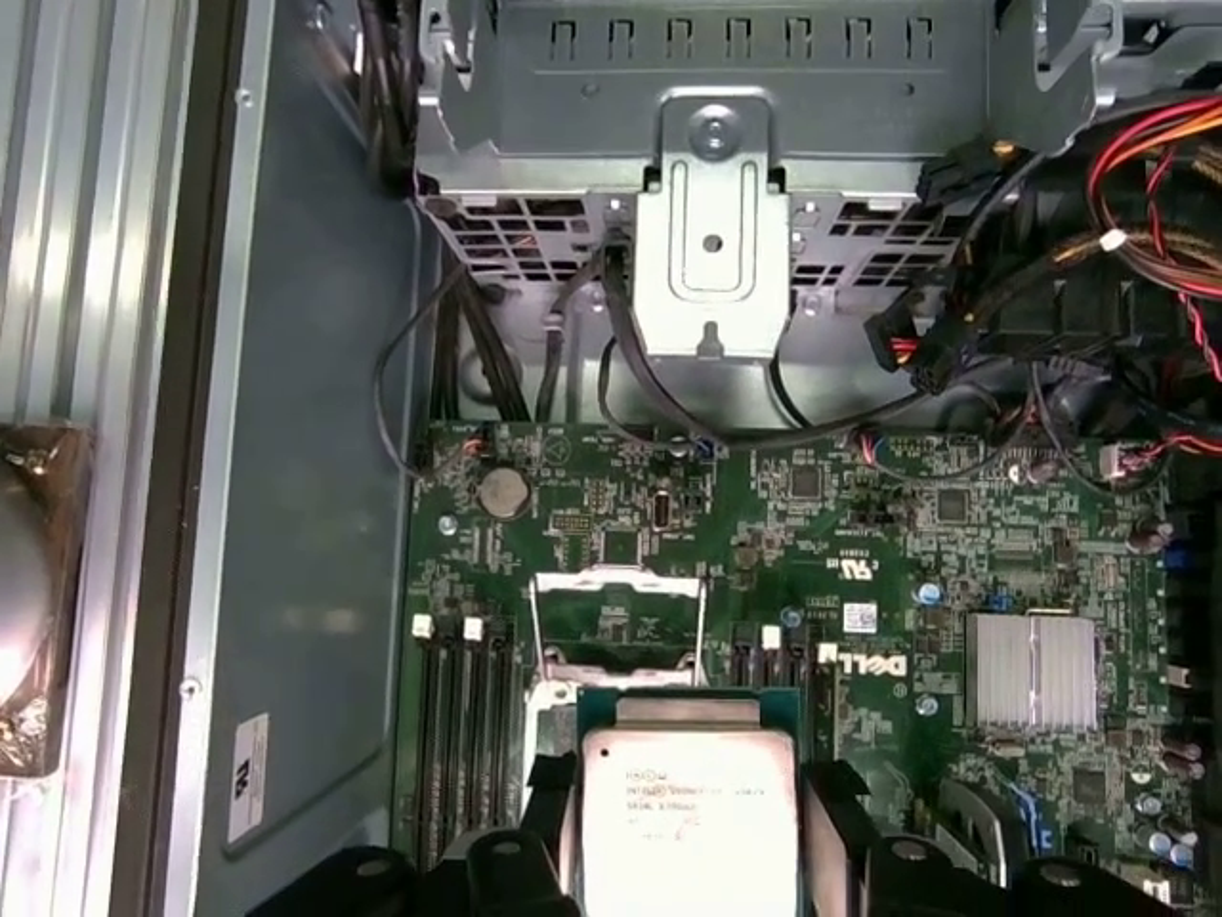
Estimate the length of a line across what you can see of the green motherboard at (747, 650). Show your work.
Physical span ≈ 30.0 cm
Edge pixels: (405, 643), (1165, 659)
Apparent span = √((1165 − 405)² + (659 − 643)²) = 760 px
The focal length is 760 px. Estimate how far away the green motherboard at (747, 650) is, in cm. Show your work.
Distance from the camera = focal length × physical span / apparent span = 760 × 30.0 / 760 = 30.0 cm
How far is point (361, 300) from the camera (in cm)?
26.4
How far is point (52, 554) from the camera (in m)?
0.340
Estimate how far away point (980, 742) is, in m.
0.292
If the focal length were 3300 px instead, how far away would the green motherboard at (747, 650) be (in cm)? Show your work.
Distance from the camera = focal length × physical span / apparent span = 3300 × 30.0 / 760 = 130.3 cm
